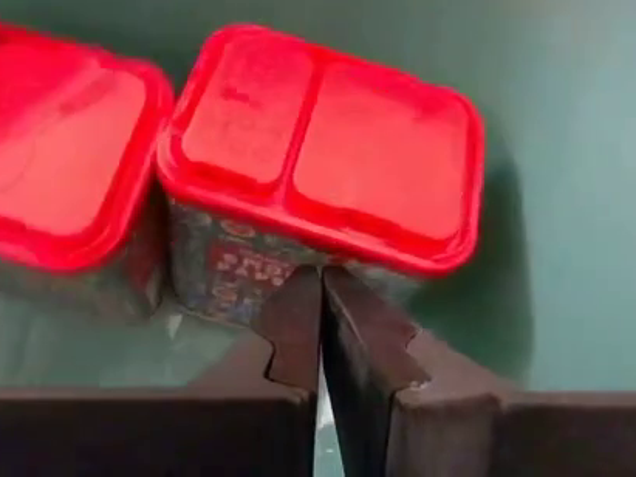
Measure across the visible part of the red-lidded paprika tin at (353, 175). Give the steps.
Real size ≈ 6.3 cm
Endpoints: (160, 175), (482, 175)
Apparent size = 482 - 160 = 322 px
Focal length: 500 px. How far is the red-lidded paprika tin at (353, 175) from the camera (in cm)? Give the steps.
Depth = focal length × real size / apparent size = 500 × 6.3 / 322 = 9.8 cm
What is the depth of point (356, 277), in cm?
10.3
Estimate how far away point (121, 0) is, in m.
0.135
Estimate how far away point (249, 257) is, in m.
0.109
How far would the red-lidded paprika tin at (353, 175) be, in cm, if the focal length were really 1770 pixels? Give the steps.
Depth = focal length × real size / apparent size = 1770 × 6.3 / 322 = 34.6 cm
